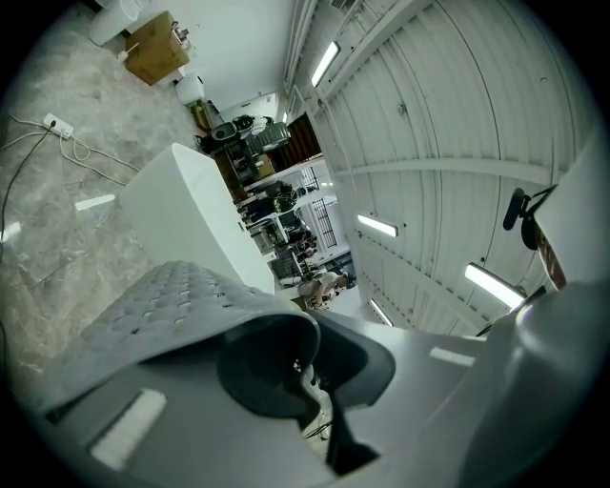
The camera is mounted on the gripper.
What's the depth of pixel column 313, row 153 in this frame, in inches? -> The depth is 159.4 inches.
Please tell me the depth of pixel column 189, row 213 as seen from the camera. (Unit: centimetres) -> Estimated at 68.5 centimetres.
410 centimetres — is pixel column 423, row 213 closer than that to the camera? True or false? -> true
